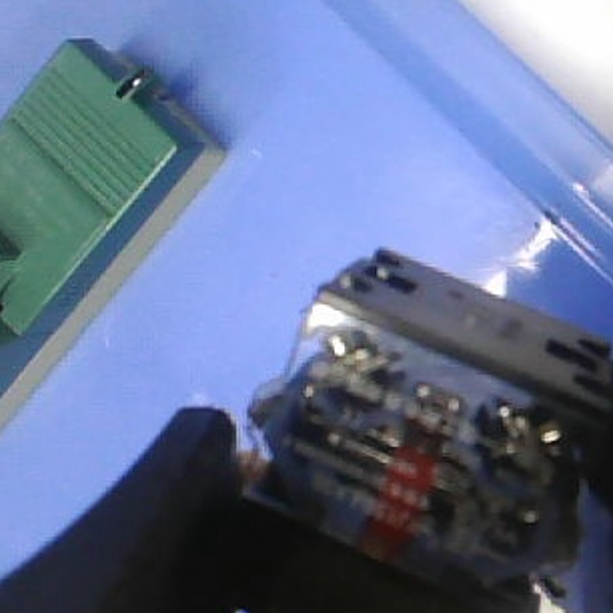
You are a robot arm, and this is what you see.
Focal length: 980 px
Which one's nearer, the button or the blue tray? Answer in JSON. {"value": "button"}
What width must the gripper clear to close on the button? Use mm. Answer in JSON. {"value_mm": 36}
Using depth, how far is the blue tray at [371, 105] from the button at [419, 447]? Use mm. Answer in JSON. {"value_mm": 170}
